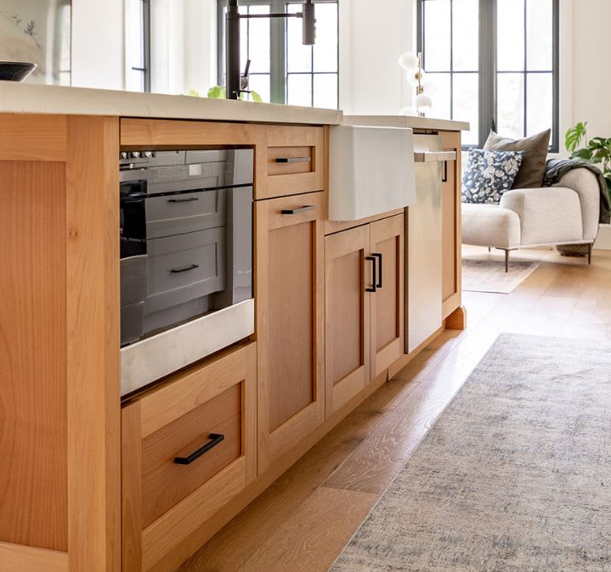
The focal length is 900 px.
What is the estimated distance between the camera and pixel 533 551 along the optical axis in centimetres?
179

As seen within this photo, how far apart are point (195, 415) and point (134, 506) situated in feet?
0.84

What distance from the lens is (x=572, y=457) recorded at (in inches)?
92.9

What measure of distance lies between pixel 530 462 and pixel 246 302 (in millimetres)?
921

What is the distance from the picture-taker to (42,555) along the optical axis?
143 centimetres

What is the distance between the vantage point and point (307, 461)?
235cm

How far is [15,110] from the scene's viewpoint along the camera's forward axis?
3.81 ft

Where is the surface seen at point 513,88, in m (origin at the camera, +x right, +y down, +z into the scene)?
(1.76, -1.67, 7.65)

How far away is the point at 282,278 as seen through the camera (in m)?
2.10

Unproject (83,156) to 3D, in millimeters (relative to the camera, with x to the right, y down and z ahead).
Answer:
(-328, -192, 1329)

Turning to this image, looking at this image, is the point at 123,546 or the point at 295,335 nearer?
the point at 123,546

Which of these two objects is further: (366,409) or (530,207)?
(530,207)

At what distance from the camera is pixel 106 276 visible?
135 cm

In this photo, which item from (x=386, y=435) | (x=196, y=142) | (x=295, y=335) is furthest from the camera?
(x=386, y=435)

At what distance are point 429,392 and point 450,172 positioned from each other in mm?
1173

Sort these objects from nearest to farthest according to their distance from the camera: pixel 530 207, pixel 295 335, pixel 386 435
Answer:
pixel 295 335 → pixel 386 435 → pixel 530 207

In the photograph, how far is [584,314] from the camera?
448 centimetres

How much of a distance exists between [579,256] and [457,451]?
4.71 metres

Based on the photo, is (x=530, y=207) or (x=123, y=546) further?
(x=530, y=207)

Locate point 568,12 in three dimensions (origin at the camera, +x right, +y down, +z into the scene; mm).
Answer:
(2122, -2208, 7291)

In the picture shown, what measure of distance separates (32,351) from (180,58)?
7084 millimetres

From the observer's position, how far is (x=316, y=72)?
8.09 m

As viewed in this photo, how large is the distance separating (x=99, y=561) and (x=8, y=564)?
18 cm
